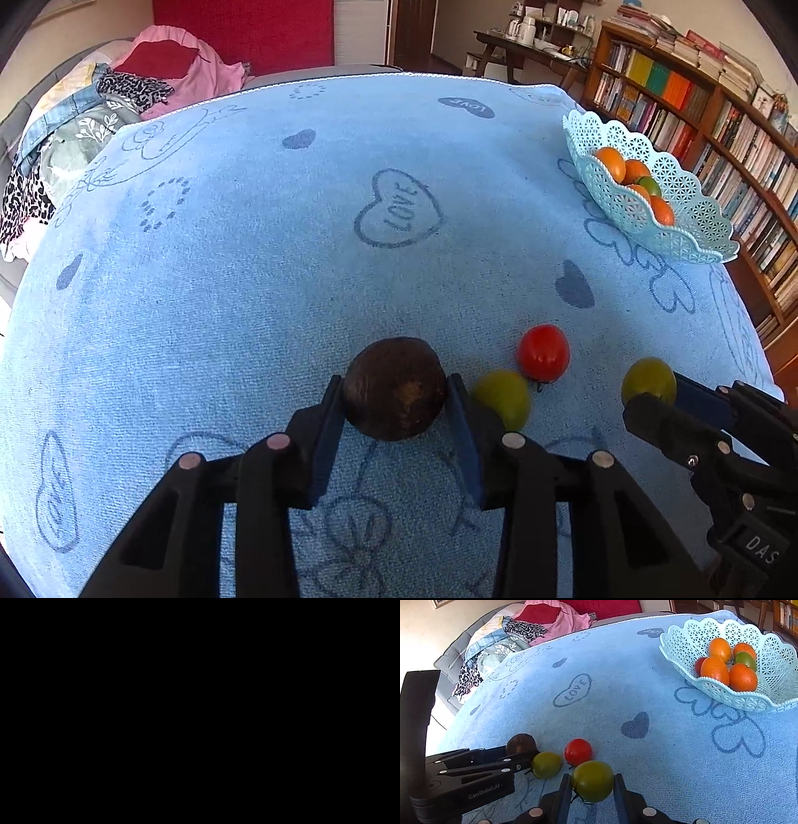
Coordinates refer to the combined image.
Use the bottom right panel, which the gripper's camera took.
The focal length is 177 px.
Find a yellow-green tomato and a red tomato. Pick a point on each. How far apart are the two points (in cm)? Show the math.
Yellow-green tomato: pixel (546, 764), depth ≈ 17.2 cm
Red tomato: pixel (578, 751), depth ≈ 16.6 cm
Offset in the image plane ≈ 3.5 cm
Depth offset = 17.2 - 16.6 = 0.6 cm
Straight-line distance = √(offset in the image plane² + depth offset²) = √(3.5² + 0.6²) = 3.6 cm
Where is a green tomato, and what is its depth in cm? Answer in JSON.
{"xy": [592, 781], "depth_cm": 11.0}
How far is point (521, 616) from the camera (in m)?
1.428
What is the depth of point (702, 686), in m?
0.130
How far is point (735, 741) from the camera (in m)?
0.126
